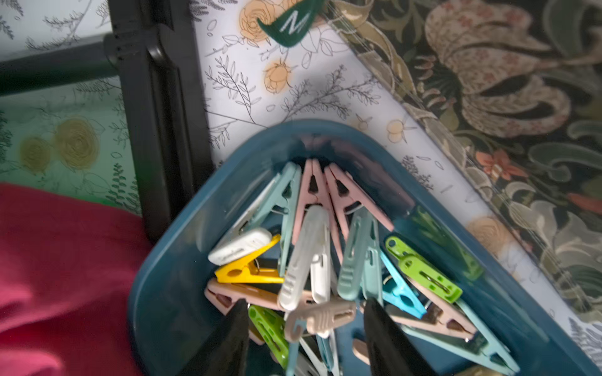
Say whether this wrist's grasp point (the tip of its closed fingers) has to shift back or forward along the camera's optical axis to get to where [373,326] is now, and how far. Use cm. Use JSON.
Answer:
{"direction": "back", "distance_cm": 1.9}

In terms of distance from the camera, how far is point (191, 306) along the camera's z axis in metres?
0.141

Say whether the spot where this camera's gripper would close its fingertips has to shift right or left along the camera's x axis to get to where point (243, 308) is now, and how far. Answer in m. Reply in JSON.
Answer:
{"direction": "left", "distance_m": 0.026}

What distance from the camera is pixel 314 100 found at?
0.505ft

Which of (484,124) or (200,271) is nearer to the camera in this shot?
(484,124)

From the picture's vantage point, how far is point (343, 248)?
0.146 meters

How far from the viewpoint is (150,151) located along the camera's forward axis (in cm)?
12.5

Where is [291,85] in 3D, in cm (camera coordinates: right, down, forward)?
(-0.9, -7.1, 15.4)

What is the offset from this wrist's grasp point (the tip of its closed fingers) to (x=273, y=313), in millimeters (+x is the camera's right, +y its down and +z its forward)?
(-24, 39, 67)

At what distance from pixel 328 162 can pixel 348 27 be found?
8.6 centimetres

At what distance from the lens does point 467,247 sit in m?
0.095

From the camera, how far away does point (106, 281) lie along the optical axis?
98 mm

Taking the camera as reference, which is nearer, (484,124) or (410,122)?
(484,124)

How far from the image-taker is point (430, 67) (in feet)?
0.428

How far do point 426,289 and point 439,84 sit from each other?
0.125m

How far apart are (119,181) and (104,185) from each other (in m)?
0.014

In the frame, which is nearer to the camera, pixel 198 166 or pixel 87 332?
pixel 87 332

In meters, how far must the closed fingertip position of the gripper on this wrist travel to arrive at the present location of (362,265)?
0.046

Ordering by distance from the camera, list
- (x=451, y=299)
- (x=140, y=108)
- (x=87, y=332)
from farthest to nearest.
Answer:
(x=451, y=299) > (x=140, y=108) > (x=87, y=332)

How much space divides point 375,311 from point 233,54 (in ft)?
0.575

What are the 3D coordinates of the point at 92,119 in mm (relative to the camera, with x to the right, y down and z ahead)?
(-173, -53, 171)

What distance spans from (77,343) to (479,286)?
217 mm

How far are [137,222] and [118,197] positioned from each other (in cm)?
7.1

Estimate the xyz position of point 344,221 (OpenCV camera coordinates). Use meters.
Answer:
(0.027, 0.020, 0.139)

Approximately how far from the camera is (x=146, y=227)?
0.129 meters

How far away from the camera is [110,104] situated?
16.8 centimetres

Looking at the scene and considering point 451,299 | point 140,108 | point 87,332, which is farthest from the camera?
point 451,299
